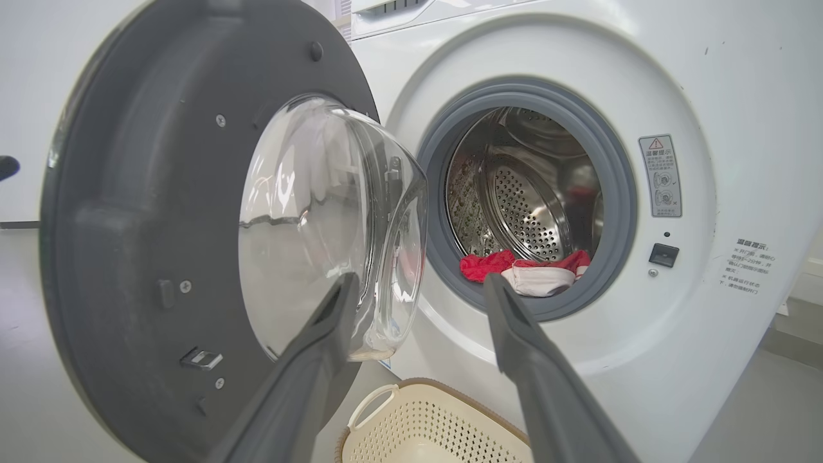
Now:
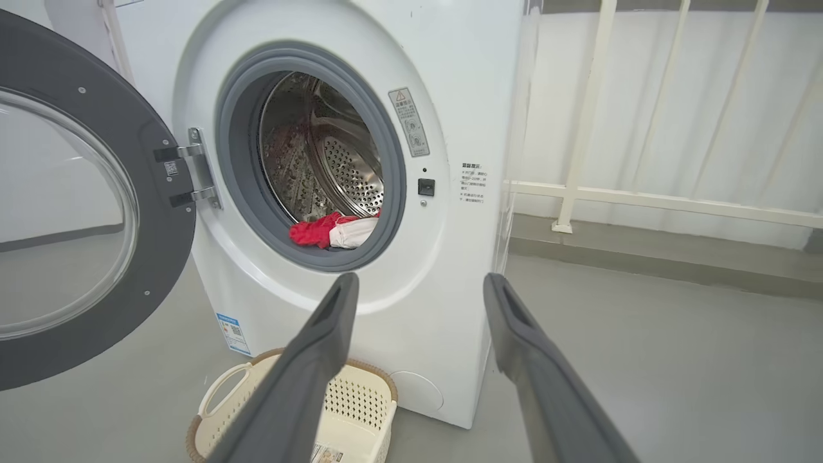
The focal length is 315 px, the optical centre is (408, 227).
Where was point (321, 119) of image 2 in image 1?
[500, 148]
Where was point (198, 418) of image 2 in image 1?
[347, 430]
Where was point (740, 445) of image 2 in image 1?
out of view
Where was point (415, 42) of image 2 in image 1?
[703, 85]
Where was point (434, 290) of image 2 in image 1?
[642, 380]
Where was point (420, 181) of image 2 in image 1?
[657, 247]
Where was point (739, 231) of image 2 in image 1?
out of view
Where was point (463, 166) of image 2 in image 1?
[738, 242]
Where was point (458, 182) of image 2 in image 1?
[723, 261]
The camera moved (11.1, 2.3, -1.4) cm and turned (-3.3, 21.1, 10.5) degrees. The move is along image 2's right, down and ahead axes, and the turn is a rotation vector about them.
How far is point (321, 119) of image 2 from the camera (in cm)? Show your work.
Same point in image 1: (500, 148)
Lens distortion: small
With the camera's turn undone = (500, 148) rotated by (3.3, -21.1, -10.5) degrees = (365, 126)
Disparity in x = 365 − 321 = 44 px
Pixels from centre = 365 − 408 = -43 px
Depth = (focal length × move right − pixels from centre × move ahead) / disparity = (315 × 11.1 − (-43) × (-1.4)) / 44 = (3496.5 − 60.2) / 44 = 3436.3 / 44 = 78.1 cm
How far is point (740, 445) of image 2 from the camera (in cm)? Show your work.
Same point in image 1: out of view, so can't triangulate
Estimated depth ≈ 50.4 cm
